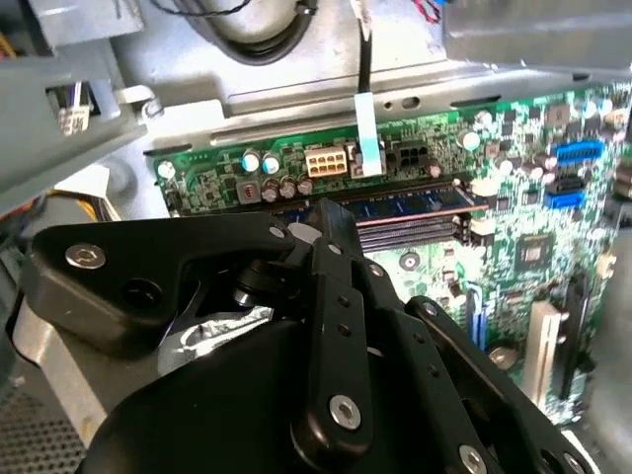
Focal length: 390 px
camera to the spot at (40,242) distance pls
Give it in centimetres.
6.6 cm.
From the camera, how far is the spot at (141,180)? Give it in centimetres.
20.6 cm.
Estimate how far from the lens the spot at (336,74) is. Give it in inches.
7.5 in.
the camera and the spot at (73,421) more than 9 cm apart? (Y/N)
N.
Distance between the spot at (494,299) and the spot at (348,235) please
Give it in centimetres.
14.5 cm.
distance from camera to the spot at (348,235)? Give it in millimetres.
140 mm.
